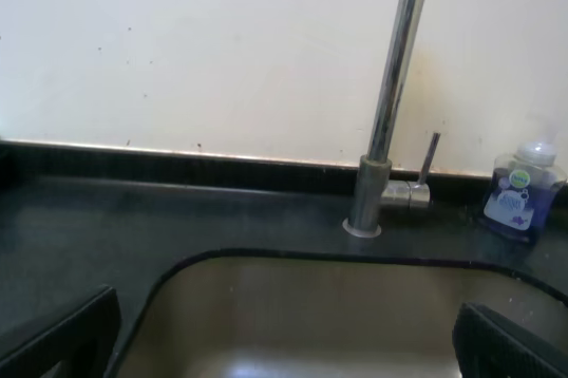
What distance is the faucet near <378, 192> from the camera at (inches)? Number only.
15.7

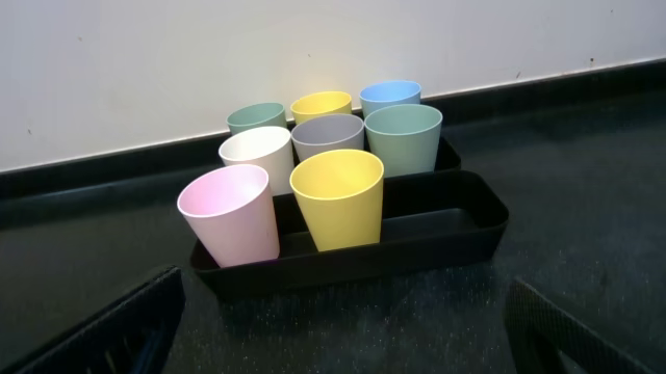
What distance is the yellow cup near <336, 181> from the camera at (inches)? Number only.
12.5

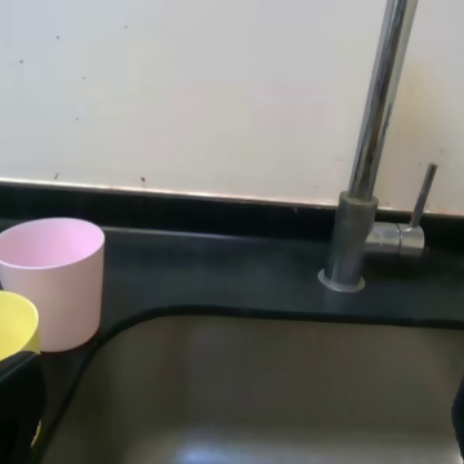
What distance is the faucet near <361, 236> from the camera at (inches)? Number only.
15.7

